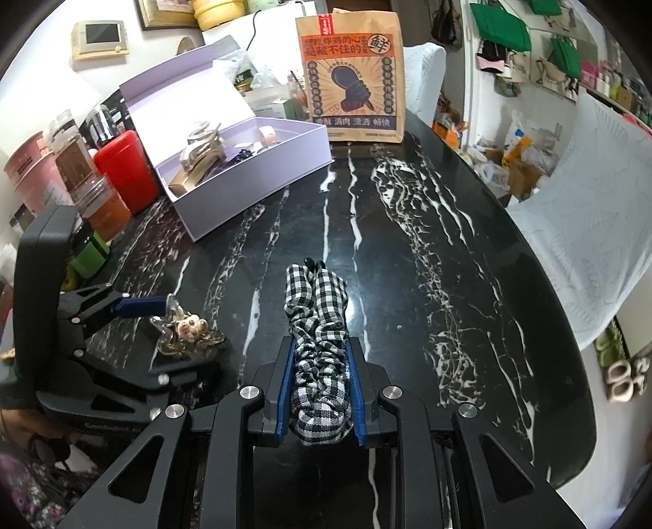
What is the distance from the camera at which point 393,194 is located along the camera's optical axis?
0.27 m

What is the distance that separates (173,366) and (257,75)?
0.62 m

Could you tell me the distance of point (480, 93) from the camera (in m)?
1.21

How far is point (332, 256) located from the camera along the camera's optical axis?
0.22 metres

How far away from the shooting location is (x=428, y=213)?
236mm

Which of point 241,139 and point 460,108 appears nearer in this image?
point 241,139

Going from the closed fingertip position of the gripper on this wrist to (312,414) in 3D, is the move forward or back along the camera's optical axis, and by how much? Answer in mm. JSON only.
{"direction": "back", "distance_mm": 47}

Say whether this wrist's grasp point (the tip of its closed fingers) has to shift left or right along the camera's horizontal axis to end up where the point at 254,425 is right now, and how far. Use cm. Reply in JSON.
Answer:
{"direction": "left", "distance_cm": 2.2}

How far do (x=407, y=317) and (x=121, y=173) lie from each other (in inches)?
18.92

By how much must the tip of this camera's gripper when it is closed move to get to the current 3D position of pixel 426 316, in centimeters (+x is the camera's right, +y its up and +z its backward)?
(7.4, 0.9, -3.8)

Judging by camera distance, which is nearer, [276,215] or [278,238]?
[278,238]

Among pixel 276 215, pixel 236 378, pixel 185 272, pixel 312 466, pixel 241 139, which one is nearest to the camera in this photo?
pixel 312 466

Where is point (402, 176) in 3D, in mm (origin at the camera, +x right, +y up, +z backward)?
(104, 129, -288)

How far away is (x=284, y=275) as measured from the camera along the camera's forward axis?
21.3 centimetres

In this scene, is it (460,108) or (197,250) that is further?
(460,108)

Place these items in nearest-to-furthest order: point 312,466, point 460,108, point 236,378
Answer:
point 312,466
point 236,378
point 460,108

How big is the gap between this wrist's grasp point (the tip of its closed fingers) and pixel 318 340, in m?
0.02

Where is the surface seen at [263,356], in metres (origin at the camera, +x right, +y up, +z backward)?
(-0.041, -0.056, -0.168)

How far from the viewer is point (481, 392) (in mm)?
124

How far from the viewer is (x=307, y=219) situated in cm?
25.7

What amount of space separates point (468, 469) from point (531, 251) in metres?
0.24

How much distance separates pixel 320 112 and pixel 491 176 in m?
1.74

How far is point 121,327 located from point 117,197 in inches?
9.72

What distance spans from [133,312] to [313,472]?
0.597 ft

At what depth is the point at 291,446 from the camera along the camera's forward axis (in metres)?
0.13

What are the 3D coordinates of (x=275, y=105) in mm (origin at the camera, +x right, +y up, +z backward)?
(-95, 361, -427)

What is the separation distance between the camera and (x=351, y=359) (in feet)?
0.32
